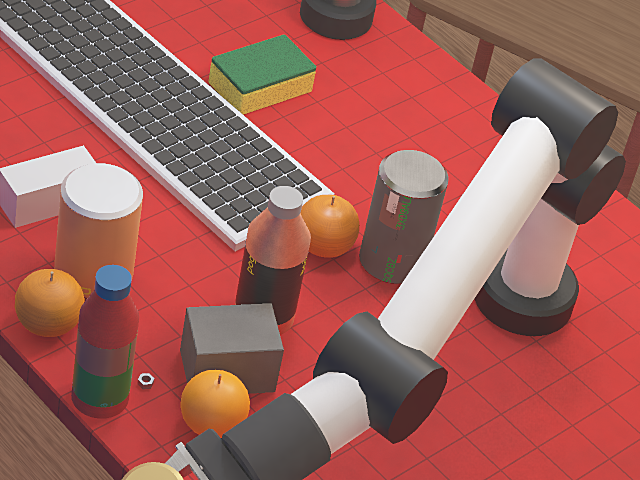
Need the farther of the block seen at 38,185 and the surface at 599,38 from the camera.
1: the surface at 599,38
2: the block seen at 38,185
1
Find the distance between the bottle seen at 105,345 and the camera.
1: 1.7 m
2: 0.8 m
1
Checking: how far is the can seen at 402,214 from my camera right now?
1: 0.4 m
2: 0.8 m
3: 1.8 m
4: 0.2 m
3
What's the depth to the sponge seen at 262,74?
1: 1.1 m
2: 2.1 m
2
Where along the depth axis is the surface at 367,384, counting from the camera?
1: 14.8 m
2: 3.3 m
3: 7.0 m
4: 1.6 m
4
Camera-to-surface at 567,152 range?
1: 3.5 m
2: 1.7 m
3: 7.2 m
2
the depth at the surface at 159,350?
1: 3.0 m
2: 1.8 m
2
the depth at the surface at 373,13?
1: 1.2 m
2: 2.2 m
2
